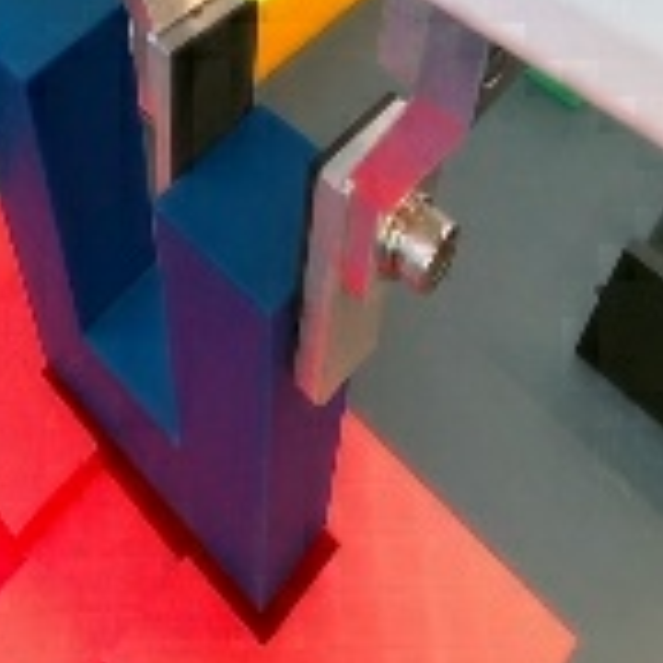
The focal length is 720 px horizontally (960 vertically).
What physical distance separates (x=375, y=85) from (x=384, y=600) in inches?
9.82

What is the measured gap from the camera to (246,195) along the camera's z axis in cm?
14.0

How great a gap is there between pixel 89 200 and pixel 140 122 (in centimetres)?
2.0

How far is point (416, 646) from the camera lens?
204 millimetres

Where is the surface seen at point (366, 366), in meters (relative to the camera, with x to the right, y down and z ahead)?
(0.014, 0.012, 0.316)

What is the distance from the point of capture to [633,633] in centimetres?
27.3

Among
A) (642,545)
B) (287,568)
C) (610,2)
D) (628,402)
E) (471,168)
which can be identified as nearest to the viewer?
(610,2)

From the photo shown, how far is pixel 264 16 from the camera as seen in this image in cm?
37.6

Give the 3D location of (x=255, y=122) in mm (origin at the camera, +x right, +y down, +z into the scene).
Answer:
(-16, -32, 151)

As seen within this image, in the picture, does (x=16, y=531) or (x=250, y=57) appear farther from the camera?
(x=16, y=531)

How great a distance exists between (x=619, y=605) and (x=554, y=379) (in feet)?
0.25

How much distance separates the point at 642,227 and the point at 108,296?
271mm

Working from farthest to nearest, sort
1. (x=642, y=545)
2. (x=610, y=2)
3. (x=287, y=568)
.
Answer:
(x=642, y=545)
(x=287, y=568)
(x=610, y=2)

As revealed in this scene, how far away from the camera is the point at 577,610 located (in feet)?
0.90

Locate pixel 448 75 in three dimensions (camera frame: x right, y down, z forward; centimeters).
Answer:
(1.5, -2.5, 10.4)

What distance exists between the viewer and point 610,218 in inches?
14.68

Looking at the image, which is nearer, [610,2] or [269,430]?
[610,2]

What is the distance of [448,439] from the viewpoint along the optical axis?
303 millimetres

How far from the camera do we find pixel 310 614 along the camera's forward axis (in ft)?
0.67

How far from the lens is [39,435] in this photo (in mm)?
221

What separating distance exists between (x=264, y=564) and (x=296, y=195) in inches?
3.16

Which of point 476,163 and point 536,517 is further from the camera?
point 476,163

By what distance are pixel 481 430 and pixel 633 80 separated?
243mm
